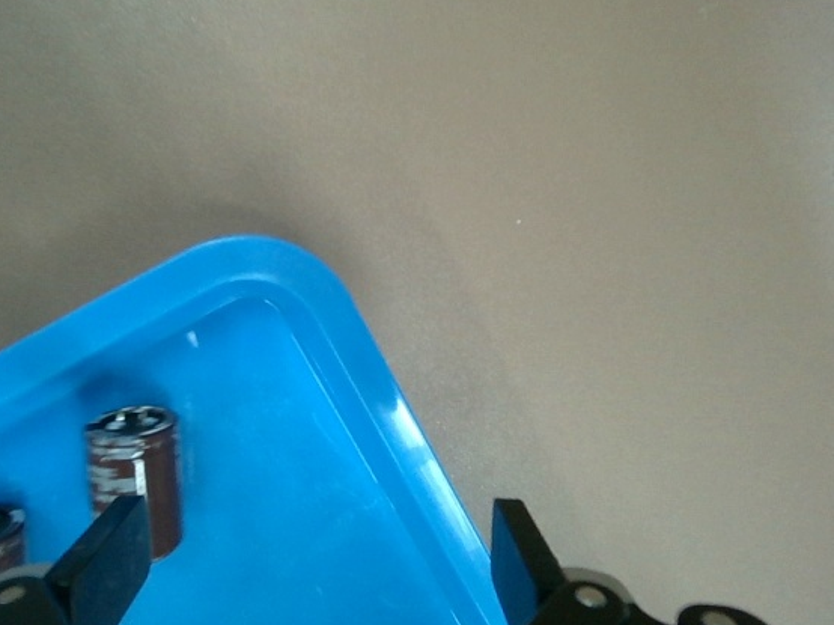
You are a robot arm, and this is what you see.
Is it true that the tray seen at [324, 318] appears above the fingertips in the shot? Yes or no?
Yes

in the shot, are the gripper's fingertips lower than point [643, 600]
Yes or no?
No

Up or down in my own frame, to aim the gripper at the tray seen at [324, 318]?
Up

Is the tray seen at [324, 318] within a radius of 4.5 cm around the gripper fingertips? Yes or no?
No

